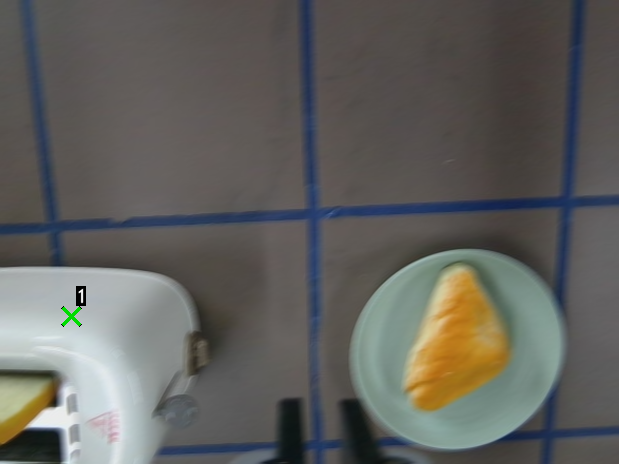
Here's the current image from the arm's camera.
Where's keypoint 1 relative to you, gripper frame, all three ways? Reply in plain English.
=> It needs 155mm left, 0mm up and 168mm forward.
